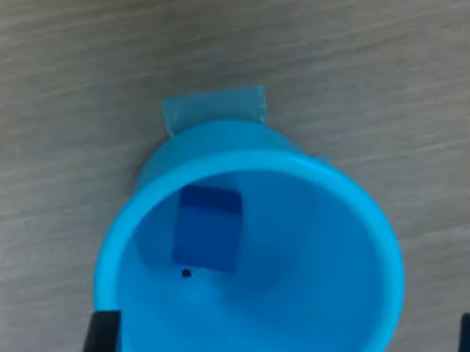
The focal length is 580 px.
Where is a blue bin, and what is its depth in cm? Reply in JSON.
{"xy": [290, 264], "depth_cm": 25.2}
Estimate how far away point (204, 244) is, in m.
0.23
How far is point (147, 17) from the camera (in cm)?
23.9
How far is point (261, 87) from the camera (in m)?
0.25
